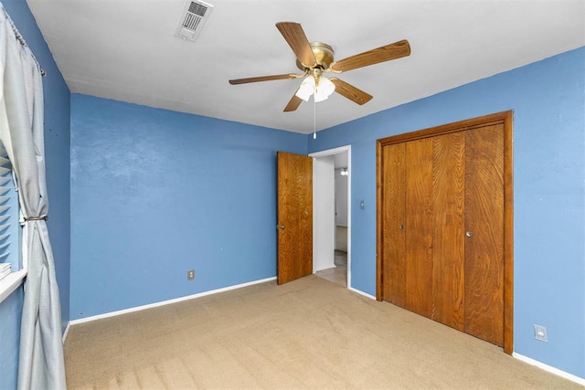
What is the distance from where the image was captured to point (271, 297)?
3.37 m

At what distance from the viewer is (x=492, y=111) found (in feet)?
7.59

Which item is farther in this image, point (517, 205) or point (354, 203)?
point (354, 203)

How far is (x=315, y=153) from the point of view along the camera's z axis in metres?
4.34

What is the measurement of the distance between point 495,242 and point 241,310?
2662 millimetres

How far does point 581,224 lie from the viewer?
1.86 meters

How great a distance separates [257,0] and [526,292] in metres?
2.88

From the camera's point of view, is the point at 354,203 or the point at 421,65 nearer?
the point at 421,65

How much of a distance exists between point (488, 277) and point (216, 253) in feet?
10.0

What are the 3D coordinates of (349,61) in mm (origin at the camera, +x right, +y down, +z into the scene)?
(344, -804, 1563)

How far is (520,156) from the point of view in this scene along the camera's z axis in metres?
2.15

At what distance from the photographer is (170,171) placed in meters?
3.20

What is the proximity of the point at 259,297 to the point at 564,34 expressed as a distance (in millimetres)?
3677

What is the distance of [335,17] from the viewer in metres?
1.54

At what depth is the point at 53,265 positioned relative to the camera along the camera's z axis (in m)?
1.49

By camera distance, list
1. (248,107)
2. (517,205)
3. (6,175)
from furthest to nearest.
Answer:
(248,107) → (517,205) → (6,175)

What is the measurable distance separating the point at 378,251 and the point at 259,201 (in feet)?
6.00

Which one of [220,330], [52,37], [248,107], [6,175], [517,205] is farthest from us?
[248,107]

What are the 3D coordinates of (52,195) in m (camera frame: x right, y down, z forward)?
(-1.86, 0.00, 2.02)

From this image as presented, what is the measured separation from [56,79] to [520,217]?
397cm

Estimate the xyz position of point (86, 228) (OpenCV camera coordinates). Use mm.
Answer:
(-2176, 357, 2738)

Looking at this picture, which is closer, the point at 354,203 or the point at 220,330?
the point at 220,330

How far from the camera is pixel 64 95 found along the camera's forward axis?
242 centimetres
